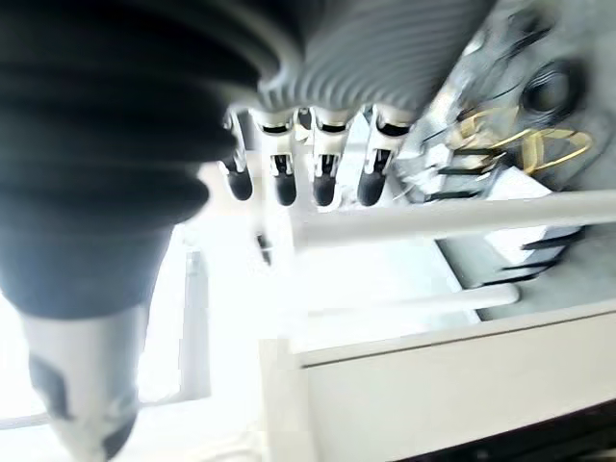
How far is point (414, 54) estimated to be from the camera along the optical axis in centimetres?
7.0

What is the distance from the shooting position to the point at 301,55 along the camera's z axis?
65 mm

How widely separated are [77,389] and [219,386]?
0.973 meters

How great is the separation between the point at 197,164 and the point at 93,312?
36mm

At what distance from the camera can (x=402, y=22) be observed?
0.063 meters

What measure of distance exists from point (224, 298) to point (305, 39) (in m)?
1.196

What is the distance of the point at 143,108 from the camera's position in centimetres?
4.9

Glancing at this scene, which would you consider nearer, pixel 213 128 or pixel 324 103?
pixel 213 128

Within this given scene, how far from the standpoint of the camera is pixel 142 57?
0.046 metres

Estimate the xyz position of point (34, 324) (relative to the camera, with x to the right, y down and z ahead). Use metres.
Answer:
(-0.050, 0.015, 0.059)

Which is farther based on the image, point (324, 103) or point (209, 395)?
point (209, 395)

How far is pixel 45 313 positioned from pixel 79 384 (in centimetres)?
1.8

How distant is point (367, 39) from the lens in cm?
6.4

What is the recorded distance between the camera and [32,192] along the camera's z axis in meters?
0.049

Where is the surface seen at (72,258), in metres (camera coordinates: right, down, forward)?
(-0.040, 0.002, 0.055)

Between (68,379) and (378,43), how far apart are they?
97 millimetres

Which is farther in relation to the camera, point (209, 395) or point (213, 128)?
point (209, 395)

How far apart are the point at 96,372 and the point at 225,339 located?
106.6 cm

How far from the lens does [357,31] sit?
6.2 centimetres

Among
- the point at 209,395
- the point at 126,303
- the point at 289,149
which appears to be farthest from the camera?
the point at 209,395

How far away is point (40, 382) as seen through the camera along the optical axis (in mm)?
63

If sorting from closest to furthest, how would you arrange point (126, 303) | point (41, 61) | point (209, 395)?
point (41, 61) → point (126, 303) → point (209, 395)

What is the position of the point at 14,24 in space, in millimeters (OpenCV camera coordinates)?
(-38, -30, 40)
